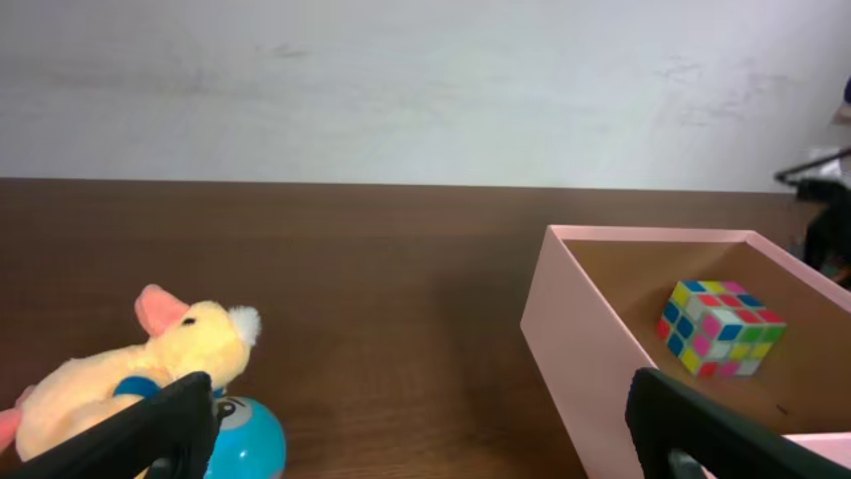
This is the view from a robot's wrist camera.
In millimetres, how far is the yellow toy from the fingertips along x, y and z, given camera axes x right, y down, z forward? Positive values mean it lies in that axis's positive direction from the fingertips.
[-123, 18, 143]

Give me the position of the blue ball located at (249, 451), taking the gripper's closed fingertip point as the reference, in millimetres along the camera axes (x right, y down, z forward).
[-85, 69, 113]

